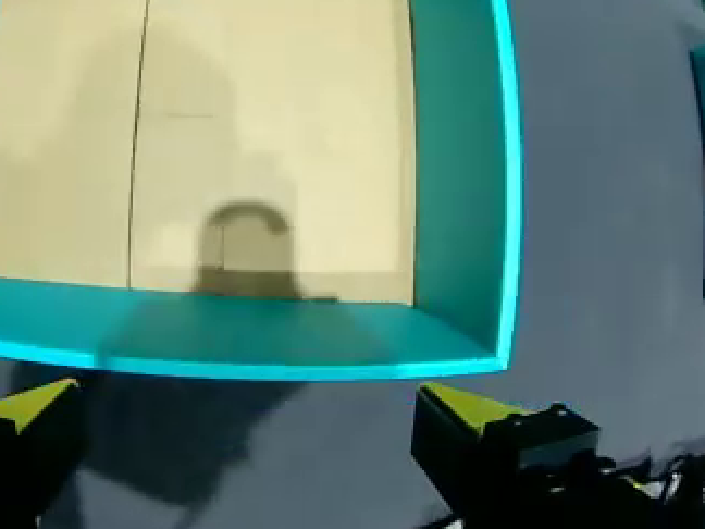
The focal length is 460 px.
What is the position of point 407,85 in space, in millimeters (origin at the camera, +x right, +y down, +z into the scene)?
(46, -136, 337)

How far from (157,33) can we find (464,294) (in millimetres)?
283

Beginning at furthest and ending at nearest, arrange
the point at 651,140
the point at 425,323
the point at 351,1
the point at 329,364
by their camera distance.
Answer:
the point at 651,140 → the point at 351,1 → the point at 425,323 → the point at 329,364

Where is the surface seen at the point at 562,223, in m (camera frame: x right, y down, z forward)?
(0.190, -0.033, 0.382)

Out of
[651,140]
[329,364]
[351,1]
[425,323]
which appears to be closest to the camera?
[329,364]

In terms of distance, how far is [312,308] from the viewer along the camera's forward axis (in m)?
0.315

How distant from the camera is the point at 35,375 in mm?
301

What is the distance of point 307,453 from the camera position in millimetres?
354

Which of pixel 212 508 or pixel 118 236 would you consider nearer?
pixel 118 236

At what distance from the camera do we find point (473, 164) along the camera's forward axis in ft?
0.830

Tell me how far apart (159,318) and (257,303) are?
0.076 meters

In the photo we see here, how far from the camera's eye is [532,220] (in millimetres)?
375

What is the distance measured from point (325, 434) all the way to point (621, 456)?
1.175 ft

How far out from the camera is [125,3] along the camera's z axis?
0.924 ft

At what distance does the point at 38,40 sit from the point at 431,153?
12.55 inches

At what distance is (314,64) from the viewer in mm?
319

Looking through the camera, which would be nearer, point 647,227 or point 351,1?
point 351,1

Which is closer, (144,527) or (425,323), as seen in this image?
(425,323)

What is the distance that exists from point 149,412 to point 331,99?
28.0cm

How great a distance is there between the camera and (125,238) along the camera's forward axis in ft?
0.992

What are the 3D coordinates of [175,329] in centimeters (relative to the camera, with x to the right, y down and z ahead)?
(-9.5, 3.7, 23.5)

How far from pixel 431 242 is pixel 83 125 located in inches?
10.56

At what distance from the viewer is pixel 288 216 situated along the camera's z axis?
0.326 m
